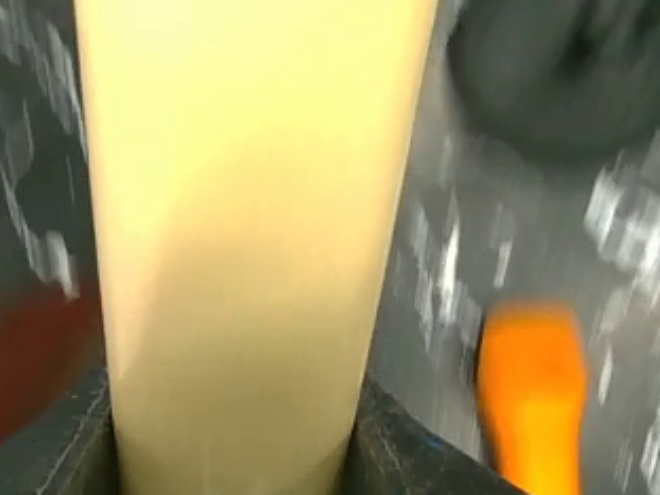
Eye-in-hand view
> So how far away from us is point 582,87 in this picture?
Around 43.0 cm
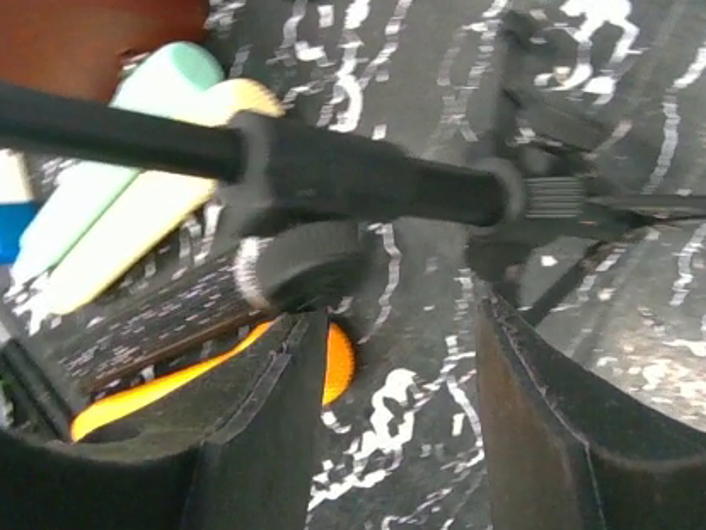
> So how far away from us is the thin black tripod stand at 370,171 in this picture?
Around 15.3 cm
